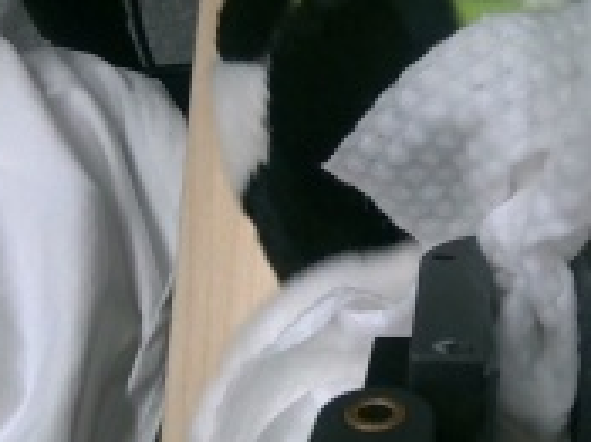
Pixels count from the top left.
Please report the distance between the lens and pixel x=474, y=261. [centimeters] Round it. Approximately 9 cm.
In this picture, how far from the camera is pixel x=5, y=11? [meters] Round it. Approximately 1.30 m.
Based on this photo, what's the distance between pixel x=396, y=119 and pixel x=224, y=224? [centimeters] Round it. Approximately 16 cm.
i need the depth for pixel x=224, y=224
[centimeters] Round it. Approximately 26 cm.
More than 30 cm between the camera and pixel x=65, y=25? Yes.
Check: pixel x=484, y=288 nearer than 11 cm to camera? Yes.
